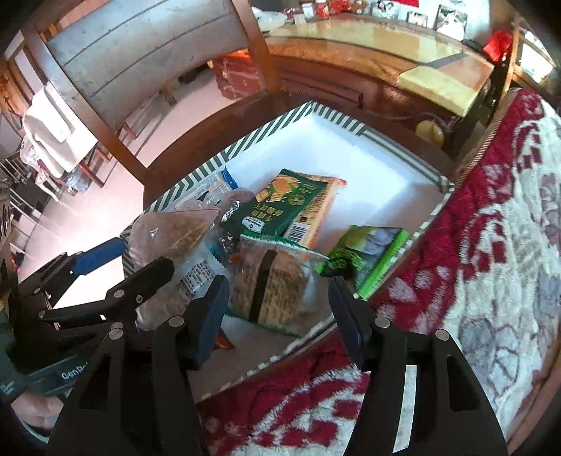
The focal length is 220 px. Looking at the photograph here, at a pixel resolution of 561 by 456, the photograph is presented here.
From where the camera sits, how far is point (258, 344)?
16.6 centimetres

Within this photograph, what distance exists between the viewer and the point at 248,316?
144 millimetres

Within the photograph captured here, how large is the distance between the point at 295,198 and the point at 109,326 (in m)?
0.17

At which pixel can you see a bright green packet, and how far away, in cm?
(368,255), 14.4 cm

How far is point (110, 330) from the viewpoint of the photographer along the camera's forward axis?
61 mm

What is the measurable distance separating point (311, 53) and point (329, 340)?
2.181 ft

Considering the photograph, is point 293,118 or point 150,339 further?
point 293,118

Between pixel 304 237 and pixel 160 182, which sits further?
pixel 160 182

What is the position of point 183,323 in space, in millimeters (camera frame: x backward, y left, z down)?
(-73, 36, 36)

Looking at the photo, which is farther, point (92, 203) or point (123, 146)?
point (92, 203)

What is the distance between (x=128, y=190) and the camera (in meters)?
1.12

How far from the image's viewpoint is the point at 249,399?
158 millimetres

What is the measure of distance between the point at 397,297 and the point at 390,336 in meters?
0.13

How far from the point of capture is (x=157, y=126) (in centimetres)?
140.6

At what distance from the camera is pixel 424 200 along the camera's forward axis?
18.9 cm

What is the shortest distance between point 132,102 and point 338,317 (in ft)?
1.34

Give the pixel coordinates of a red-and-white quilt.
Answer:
(491, 245)

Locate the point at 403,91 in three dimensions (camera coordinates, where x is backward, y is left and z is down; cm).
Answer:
(-34.9, -27.9, -30.8)

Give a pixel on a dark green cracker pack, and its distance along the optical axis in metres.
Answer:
(288,207), 0.180 metres

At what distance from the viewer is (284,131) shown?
278mm
